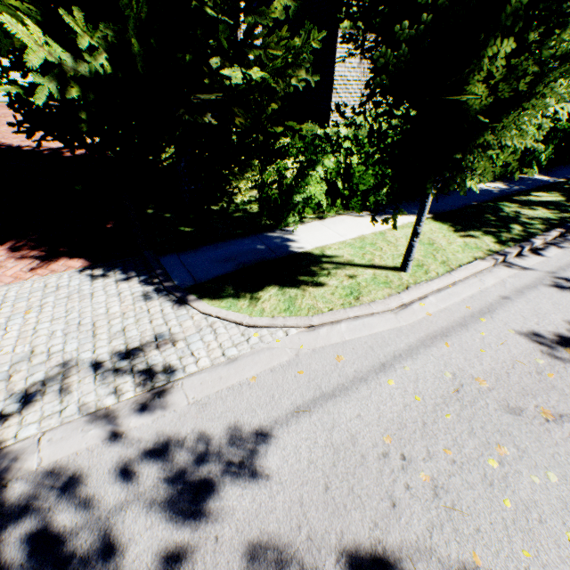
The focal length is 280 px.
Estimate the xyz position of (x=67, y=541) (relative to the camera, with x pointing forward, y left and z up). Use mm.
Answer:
(2178, 1664, -1963)

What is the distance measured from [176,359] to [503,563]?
11.6ft

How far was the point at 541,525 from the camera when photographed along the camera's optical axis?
2.33 m

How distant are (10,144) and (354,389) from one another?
13.7 m

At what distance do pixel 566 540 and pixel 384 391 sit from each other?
5.56 feet

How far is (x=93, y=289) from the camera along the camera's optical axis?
4.75 meters

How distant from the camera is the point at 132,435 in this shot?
2826 millimetres

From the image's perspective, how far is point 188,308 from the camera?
4359 millimetres

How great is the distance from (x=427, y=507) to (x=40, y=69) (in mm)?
8757

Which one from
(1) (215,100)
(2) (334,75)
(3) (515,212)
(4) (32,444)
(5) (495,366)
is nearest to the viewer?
(4) (32,444)

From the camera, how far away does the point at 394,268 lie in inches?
209

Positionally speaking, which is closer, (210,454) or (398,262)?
(210,454)

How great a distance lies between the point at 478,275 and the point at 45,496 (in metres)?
6.70

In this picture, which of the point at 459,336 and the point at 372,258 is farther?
the point at 372,258

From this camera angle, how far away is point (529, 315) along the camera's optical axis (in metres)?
4.46

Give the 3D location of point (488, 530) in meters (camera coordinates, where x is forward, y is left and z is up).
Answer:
(2.29, -1.63, -1.97)

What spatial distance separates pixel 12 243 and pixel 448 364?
8.06m

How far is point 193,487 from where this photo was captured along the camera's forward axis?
2488 mm

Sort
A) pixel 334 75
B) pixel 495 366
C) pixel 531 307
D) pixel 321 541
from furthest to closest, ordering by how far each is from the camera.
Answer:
1. pixel 334 75
2. pixel 531 307
3. pixel 495 366
4. pixel 321 541

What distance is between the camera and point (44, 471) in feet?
8.38

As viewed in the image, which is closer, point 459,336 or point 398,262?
point 459,336

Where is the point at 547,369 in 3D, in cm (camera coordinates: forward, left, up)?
(363, -334, -107)

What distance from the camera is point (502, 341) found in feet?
13.1
